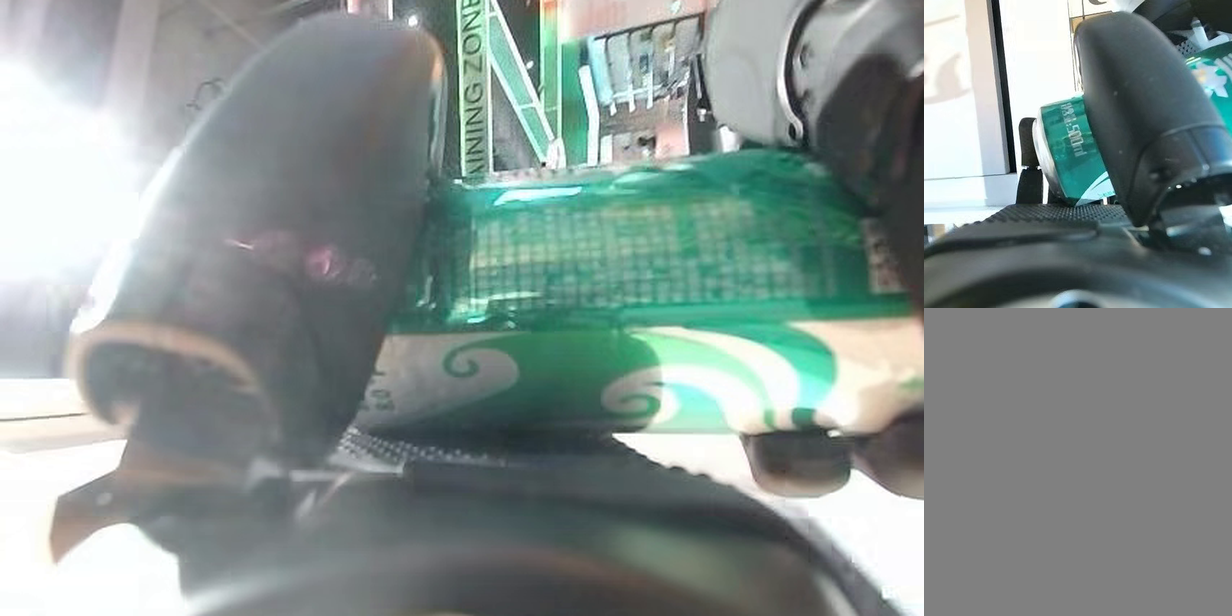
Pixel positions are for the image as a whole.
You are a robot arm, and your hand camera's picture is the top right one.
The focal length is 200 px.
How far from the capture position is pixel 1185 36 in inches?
5.93

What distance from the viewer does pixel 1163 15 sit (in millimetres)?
156

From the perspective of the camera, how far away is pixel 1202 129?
1.75 inches

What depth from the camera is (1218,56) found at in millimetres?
114

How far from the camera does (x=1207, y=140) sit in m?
0.044

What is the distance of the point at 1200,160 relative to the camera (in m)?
0.043
